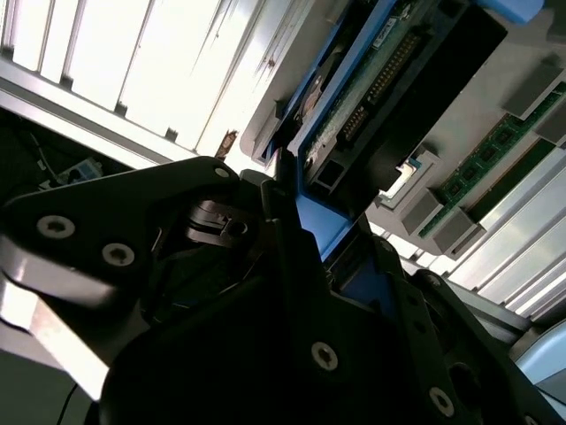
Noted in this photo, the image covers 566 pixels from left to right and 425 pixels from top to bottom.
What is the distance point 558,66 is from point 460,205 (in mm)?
114

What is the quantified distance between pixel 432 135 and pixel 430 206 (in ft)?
0.177

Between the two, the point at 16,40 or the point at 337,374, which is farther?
the point at 16,40

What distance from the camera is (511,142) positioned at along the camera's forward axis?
234 mm

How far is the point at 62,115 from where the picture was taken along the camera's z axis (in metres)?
0.259

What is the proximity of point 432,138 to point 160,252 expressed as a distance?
226 mm

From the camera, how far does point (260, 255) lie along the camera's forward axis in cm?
9.5

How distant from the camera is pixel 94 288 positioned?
0.063 metres

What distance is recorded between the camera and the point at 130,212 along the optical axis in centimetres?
7.9

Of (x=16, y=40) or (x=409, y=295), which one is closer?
(x=409, y=295)

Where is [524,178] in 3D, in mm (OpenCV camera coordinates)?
(180, -24, 257)

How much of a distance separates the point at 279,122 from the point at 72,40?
15.2 cm

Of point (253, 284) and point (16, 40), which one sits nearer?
point (253, 284)

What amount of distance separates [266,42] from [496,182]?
0.675 ft

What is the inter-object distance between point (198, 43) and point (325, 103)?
0.133 meters

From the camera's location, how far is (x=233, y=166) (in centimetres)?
27.8

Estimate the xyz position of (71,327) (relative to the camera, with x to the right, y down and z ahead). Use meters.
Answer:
(-0.038, 0.021, 0.062)

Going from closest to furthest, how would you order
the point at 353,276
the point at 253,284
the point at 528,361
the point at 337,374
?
the point at 337,374, the point at 253,284, the point at 353,276, the point at 528,361

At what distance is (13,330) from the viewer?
0.072 metres

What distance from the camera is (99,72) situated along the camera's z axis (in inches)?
9.56

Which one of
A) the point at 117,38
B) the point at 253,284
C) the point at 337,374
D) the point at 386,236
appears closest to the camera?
the point at 337,374

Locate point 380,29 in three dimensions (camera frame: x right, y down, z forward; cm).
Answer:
(3.6, -6.6, 12.6)

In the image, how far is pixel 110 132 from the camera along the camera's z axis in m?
0.265
